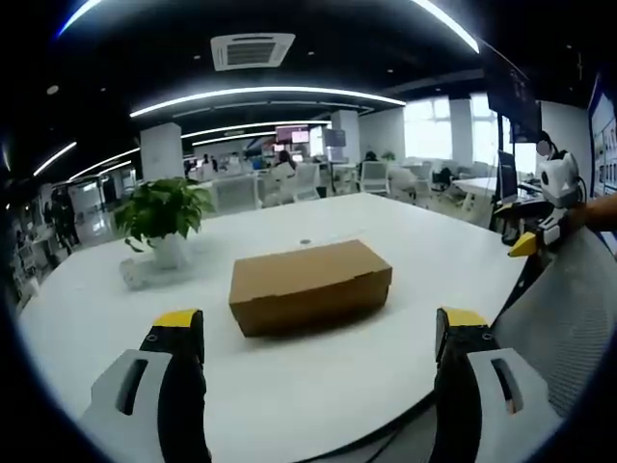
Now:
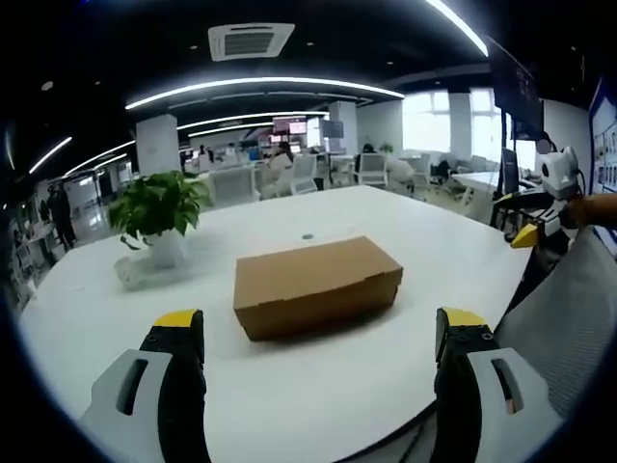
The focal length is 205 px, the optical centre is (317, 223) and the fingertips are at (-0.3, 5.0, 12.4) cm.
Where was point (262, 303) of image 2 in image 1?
[256, 297]
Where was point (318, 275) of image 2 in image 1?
[310, 274]
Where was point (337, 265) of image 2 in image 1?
[329, 265]
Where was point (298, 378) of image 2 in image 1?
[291, 372]
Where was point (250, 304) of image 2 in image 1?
[244, 299]
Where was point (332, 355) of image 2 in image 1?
[325, 351]
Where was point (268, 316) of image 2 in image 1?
[262, 312]
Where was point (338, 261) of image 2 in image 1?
[331, 262]
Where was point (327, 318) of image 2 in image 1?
[320, 316]
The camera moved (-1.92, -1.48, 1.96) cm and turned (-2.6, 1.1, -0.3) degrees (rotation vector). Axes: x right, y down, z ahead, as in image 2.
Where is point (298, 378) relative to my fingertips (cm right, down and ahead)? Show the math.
In image 1: (291, 372)
Lens distortion: too large to triangulate
Estimated depth ≈ 24.4 cm
Right of the camera ≈ -2.9 cm
Down from the camera ≈ 23.5 cm
Offset = (right, down, depth) − fingertips = (-2.9, 23.5, 24.4) − (-0.3, 5.0, 12.4) = (-2.6, 18.5, 12.0) cm
If I closed now, would that point be between the fingertips? no
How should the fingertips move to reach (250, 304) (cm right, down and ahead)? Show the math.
In image 1: (244, 299)
Lens distortion: small
Without the rotation = (244, 299) rotated by (2.6, -1.1, 0.3) degrees = (240, 289)
Shift in y = 289 − 304 = -15 px
Pixels from centre = 289 − 223 = 66 px
Depth = (focal length × move down − pixels from centre × move ahead) / shift = (205 × (-1.48) − 66 × 1.96) / (-15) = (-303.4 − 129.36) / (-15) = -432.76 / (-15) = 28.9 cm
Right of the camera ≈ -10.4 cm
Down from the camera ≈ 12.5 cm
Offset = (right, down, depth) − fingertips = (-10.4, 12.5, 28.9) − (-0.3, 5.0, 12.4) = (-10.1, 7.5, 16.5) cm
If I closed now, would that point be between the fingertips? no
